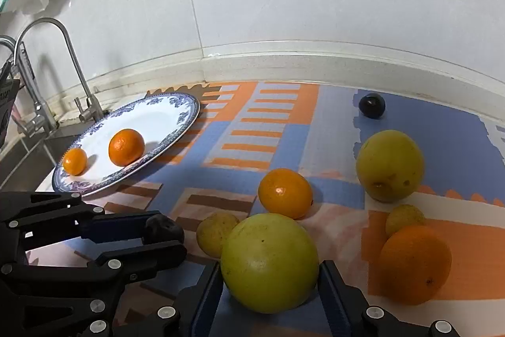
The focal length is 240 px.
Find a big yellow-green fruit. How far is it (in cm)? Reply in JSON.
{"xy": [269, 261], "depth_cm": 9.9}
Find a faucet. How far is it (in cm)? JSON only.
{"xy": [94, 111], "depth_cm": 35.5}
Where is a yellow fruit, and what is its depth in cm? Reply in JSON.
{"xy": [215, 229], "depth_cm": 13.4}
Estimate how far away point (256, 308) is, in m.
0.10
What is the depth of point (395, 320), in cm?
6.9
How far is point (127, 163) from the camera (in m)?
0.21
